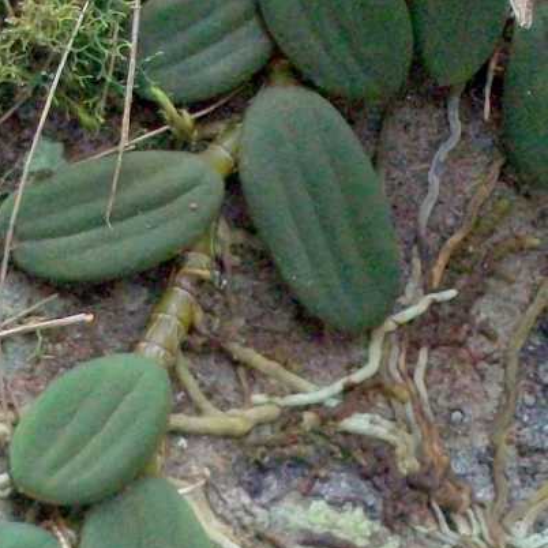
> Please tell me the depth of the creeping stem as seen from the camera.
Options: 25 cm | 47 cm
25 cm
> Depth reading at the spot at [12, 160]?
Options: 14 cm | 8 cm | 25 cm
25 cm
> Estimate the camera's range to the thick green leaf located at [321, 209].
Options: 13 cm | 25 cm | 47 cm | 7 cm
25 cm
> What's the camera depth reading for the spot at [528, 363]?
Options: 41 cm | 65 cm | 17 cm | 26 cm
26 cm
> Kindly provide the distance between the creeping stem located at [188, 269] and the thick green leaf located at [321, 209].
2 cm
